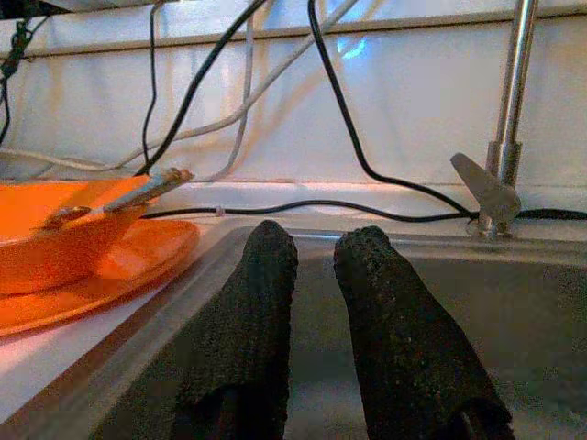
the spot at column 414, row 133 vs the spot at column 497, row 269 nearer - the spot at column 497, row 269
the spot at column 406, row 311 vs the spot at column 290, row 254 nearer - the spot at column 406, row 311
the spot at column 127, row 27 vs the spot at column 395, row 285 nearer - the spot at column 395, row 285
